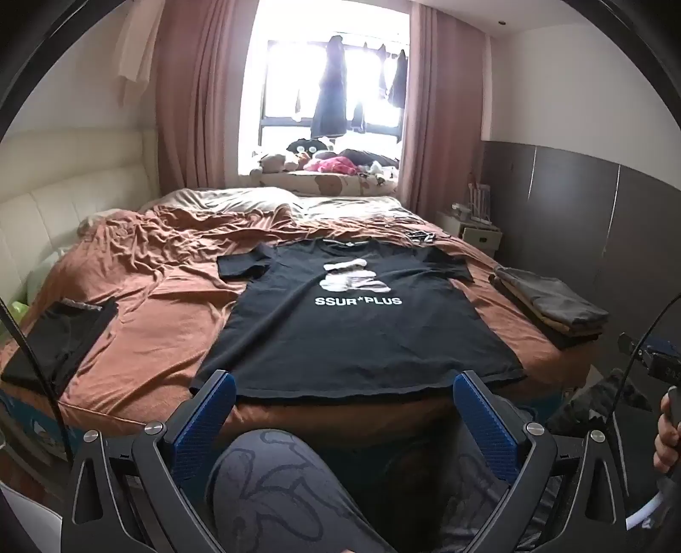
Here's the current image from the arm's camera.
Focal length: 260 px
the point at <473, 228> camera range ... 164.6 centimetres
depth to the point at <413, 138> ... 160.9 centimetres
the point at <163, 152> depth ... 142.4 centimetres
depth to the point at <369, 381> ... 38.8 centimetres
distance from camera to the point at <407, 422> ... 35.2 centimetres
